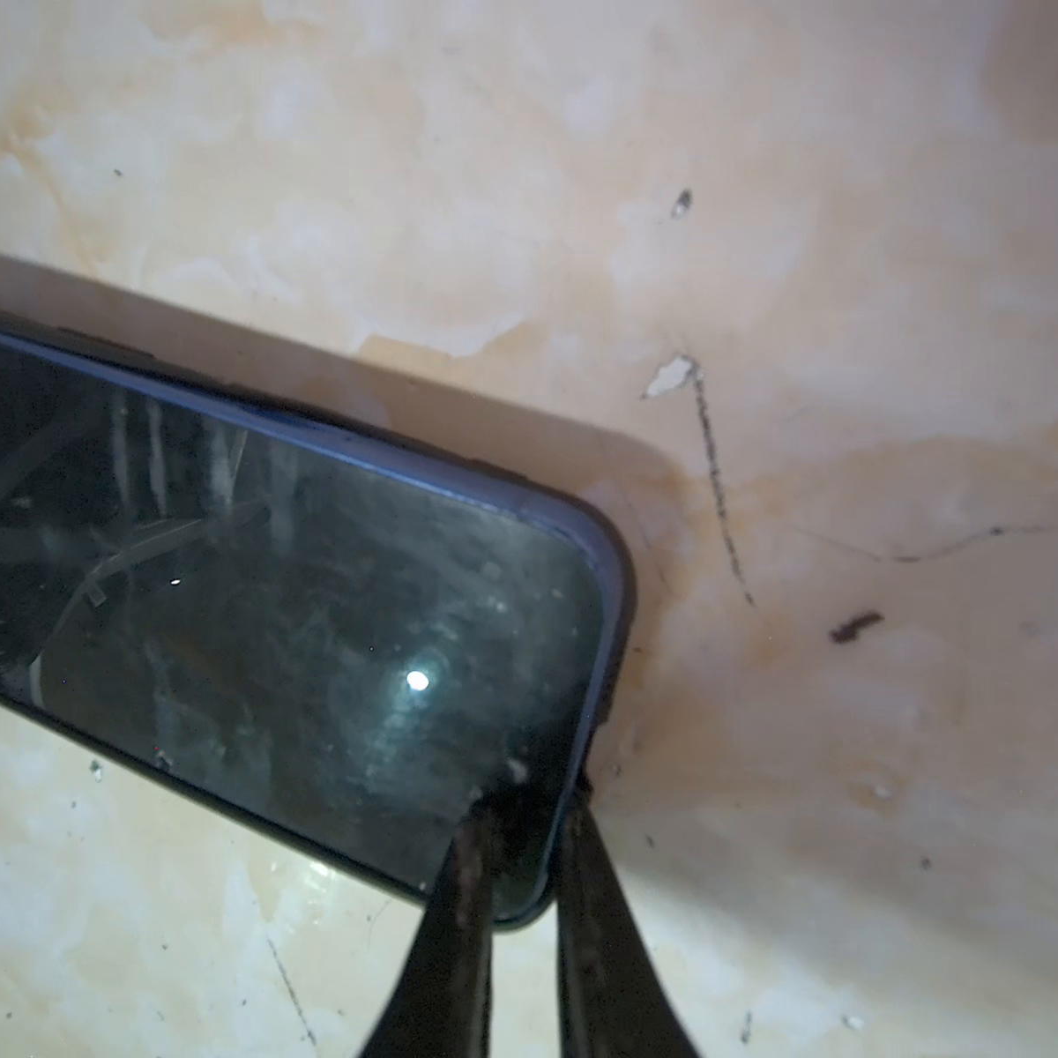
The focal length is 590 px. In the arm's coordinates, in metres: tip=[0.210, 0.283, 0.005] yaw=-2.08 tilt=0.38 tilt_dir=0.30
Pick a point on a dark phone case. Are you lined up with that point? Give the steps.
Dark phone case: pixel (296, 424)
Going straight down, the gripper lands at: (514, 841)
Offset right in the image: about -0.034 m
Offset up in the image: about 0.061 m
Image right, in the arm's axes = (cos(yaw), sin(yaw)) = (cos(-2.08), sin(-2.08)) = (-0.487, -0.873)
Image up, in the arm's axes = (-sin(yaw), cos(yaw)) = (0.873, -0.487)
Move = offset right * image right + offset up * image up = -0.034 * (-0.487, -0.873) + 0.061 * (0.873, -0.487) = (0.070, 0.000) m
Target = tip + move = (0.210, 0.283) + (0.070, 0.000) = (0.280, 0.283) m
Length of the move = sqrt(0.070^2 + 0.000^2) = 0.070 m
Lined up (within 0.02 m)? 0.070 >= 0.02, so no
